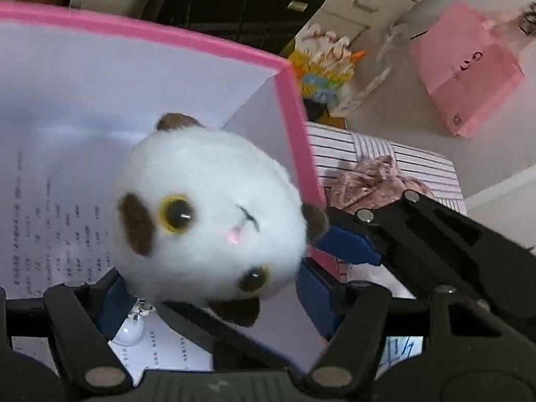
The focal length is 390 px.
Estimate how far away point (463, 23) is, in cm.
82.2
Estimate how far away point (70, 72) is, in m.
0.198
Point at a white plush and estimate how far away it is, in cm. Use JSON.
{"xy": [212, 217], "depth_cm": 10.9}
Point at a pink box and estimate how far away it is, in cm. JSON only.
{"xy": [107, 26], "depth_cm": 17.4}
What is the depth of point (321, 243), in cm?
15.0
